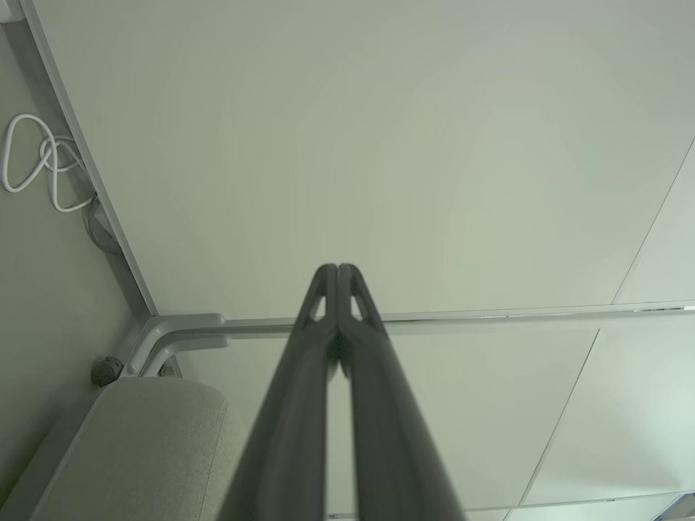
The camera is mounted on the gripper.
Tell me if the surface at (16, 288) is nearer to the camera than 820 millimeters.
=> Yes.
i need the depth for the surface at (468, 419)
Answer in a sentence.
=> The depth is 1154 millimeters.
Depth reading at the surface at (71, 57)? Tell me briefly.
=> 558 millimeters, roughly.
